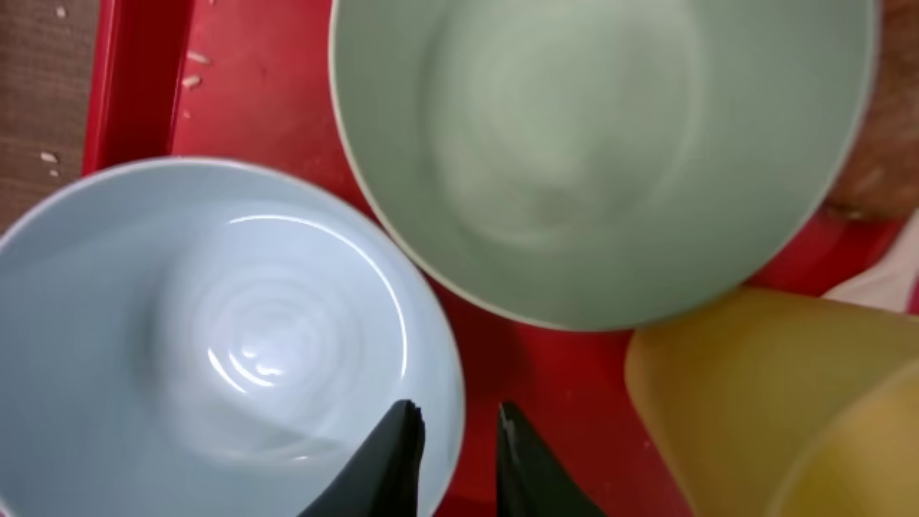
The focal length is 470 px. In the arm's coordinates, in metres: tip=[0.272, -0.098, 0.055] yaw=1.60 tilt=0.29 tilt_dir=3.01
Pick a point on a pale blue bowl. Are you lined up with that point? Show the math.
Pale blue bowl: at (217, 345)
Going straight down, the gripper lands at: (452, 379)
Error right in the picture: about -0.078 m
Error up in the picture: about -0.007 m (measured parallel to the ground, though from here the point appears above the landing spot)
Picture right, in the arm's axes = (cos(yaw), sin(yaw)) = (cos(1.60), sin(1.60)) = (-0.029, 1.000)
Picture up, in the arm's axes = (-sin(yaw), cos(yaw)) = (-1.000, -0.029)
Move = error right * picture right + error up * picture up = -0.078 * (-0.029, 1.000) + (-0.007) * (-1.000, -0.029) = (0.009, -0.078) m
New position = tip + move = (0.272, -0.098) + (0.009, -0.078) = (0.281, -0.176) m
Length of the move = sqrt(0.009^2 + (-0.078)^2) = 0.079 m
Lined up (within 0.02 m)? 0.079 >= 0.02, so no
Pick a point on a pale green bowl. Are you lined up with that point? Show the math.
Pale green bowl: at (603, 144)
Going straight down, the gripper lands at: (452, 379)
Error right in the picture: about 0.051 m
Error up in the picture: about 0.062 m
Picture right, in the arm's axes = (cos(yaw), sin(yaw)) = (cos(1.60), sin(1.60)) = (-0.029, 1.000)
Picture up, in the arm's axes = (-sin(yaw), cos(yaw)) = (-1.000, -0.029)
Move = error right * picture right + error up * picture up = 0.051 * (-0.029, 1.000) + 0.062 * (-1.000, -0.029) = (-0.063, 0.049) m
New position = tip + move = (0.272, -0.098) + (-0.063, 0.049) = (0.209, -0.049) m
Length of the move = sqrt((-0.063)^2 + 0.049^2) = 0.080 m
Lined up (within 0.02 m)? 0.080 >= 0.02, so no
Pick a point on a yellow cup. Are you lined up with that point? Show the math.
Yellow cup: at (776, 402)
Going straight down, the gripper lands at: (452, 379)
Error right in the picture: about 0.062 m
Error up in the picture: about 0.007 m (measured parallel to the ground, though from here the point appears below the landing spot)
Picture right, in the arm's axes = (cos(yaw), sin(yaw)) = (cos(1.60), sin(1.60)) = (-0.029, 1.000)
Picture up, in the arm's axes = (-sin(yaw), cos(yaw)) = (-1.000, -0.029)
Move = error right * picture right + error up * picture up = 0.062 * (-0.029, 1.000) + 0.007 * (-1.000, -0.029) = (-0.009, 0.062) m
New position = tip + move = (0.272, -0.098) + (-0.009, 0.062) = (0.263, -0.036) m
Length of the move = sqrt((-0.009)^2 + 0.062^2) = 0.063 m
Lined up (within 0.02 m)? 0.063 >= 0.02, so no
